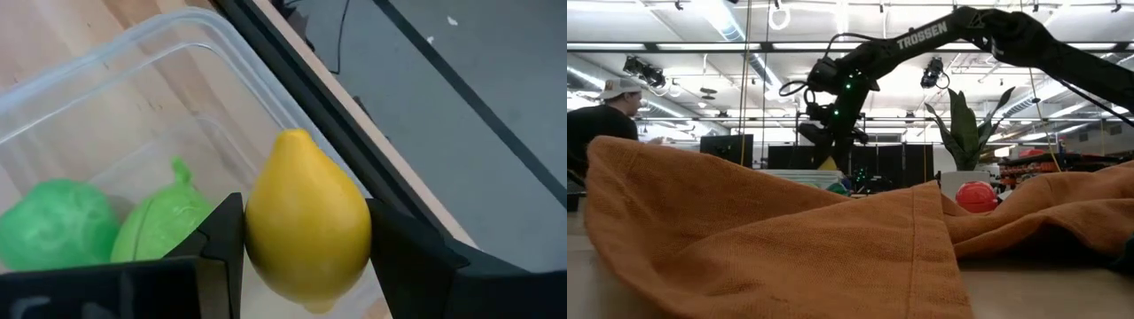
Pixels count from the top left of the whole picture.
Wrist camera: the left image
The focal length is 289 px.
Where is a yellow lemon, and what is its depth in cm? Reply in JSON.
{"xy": [308, 215], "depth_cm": 8.5}
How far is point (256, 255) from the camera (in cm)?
9.2
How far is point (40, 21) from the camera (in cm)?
20.9
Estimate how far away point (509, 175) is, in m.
1.216
